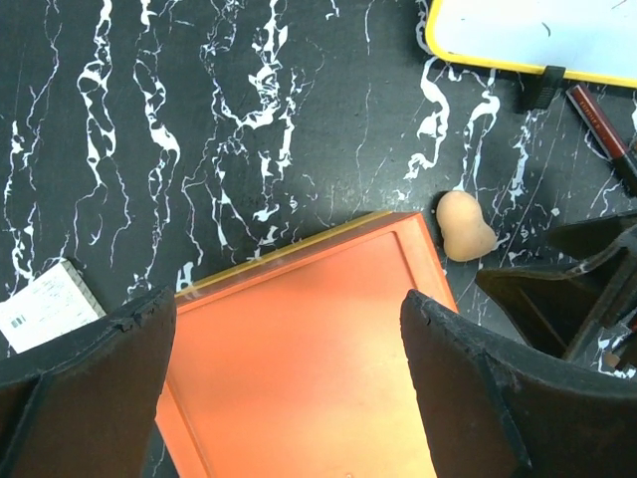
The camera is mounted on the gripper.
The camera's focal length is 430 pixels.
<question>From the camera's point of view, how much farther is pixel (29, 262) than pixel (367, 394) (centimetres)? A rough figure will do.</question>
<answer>14cm</answer>
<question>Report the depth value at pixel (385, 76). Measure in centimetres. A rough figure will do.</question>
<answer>35cm</answer>
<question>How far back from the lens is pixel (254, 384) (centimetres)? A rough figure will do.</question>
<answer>21cm</answer>
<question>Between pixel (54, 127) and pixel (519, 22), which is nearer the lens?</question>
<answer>pixel (519, 22)</answer>
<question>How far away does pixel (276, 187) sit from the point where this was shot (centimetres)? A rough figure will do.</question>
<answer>35cm</answer>
